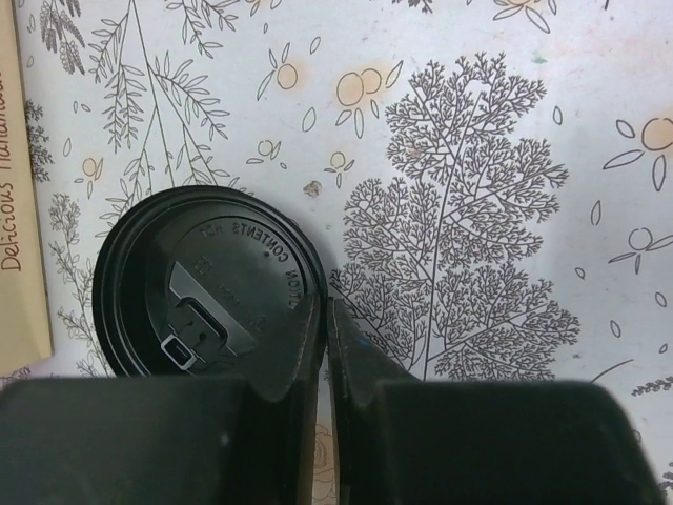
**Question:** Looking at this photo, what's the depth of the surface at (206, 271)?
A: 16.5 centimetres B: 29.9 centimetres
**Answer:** A

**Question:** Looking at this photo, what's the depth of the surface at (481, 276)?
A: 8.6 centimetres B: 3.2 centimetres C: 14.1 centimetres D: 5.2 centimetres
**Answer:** C

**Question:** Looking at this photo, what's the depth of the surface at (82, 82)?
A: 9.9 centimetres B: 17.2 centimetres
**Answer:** B

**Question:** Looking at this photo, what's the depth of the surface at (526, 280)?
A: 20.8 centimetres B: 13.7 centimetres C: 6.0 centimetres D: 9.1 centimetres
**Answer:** B

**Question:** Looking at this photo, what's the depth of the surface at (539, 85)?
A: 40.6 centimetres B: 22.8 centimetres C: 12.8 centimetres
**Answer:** C

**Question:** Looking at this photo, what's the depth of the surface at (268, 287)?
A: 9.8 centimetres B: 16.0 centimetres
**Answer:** B

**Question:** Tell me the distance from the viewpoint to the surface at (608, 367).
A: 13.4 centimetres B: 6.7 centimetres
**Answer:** A

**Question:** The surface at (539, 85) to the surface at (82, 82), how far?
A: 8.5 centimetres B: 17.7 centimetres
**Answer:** B

